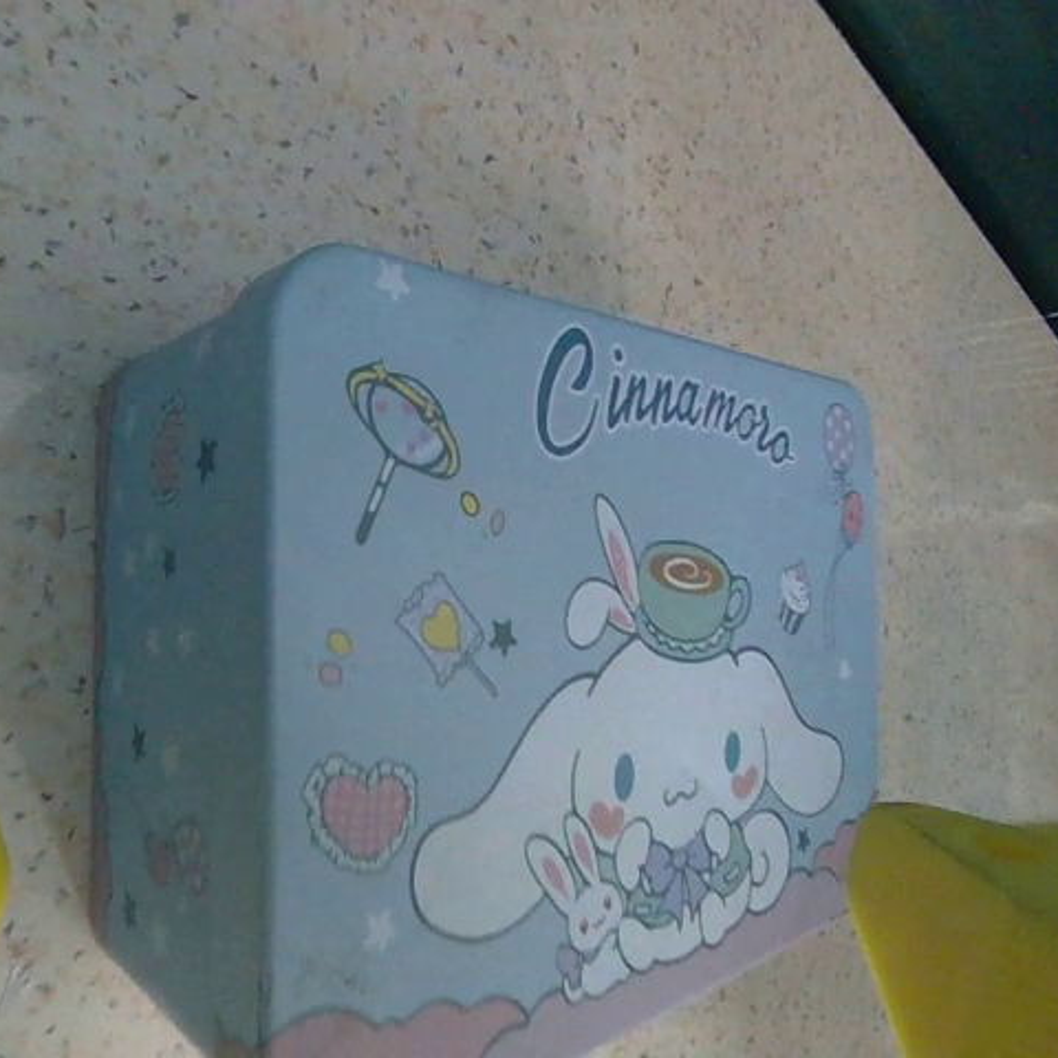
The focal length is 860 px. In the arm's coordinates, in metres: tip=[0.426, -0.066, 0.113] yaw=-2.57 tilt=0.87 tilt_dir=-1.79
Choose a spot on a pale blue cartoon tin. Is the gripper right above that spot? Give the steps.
Pale blue cartoon tin: pixel (488, 682)
Spot straight below the gripper: (298, 801)
Error right in the picture ≈ 0.033 m
Error up in the picture ≈ 0.014 m
Picture right, in the arm's axes = (cos(yaw), sin(yaw)) = (cos(-2.57), sin(-2.57)) = (-0.841, -0.541)
Picture up, in the arm's axes = (-sin(yaw), cos(yaw)) = (0.541, -0.841)
Move = error right * picture right + error up * picture up = 0.033 * (-0.841, -0.541) + 0.014 * (0.541, -0.841) = (-0.020, -0.030) m
Target = tip + move = (0.426, -0.066) + (-0.020, -0.030) = (0.406, -0.096) m
Length of the move = sqrt((-0.020)^2 + (-0.030)^2) = 0.036 m
Lined up (within 0.02 m)? 0.036 >= 0.02, so no
